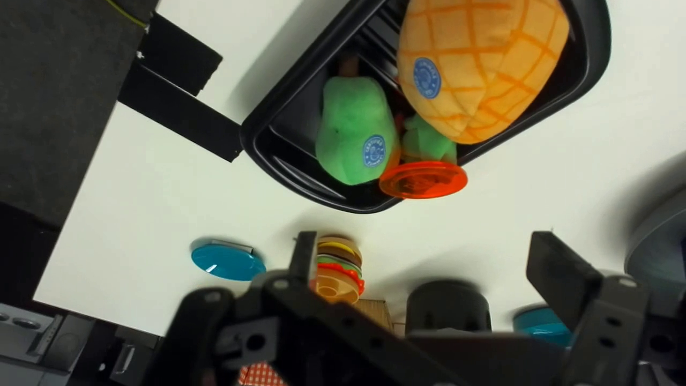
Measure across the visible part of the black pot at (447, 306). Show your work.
Actual size ≈ 11.0 cm
Opposite edges: (406, 307), (487, 303)
Size in the image = sqrt((487 - 406)^2 + (307 - 303)^2) = 81 px
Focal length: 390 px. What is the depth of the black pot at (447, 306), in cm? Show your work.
Distance = focal length * actual size / size in the image = 390 * 11.0 / 81 = 53.0 cm
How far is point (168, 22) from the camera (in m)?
0.27
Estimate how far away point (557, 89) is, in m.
0.26
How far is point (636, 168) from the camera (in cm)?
34.9
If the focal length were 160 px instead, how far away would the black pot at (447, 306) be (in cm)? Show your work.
Distance = focal length * actual size / size in the image = 160 * 11.0 / 81 = 21.7 cm
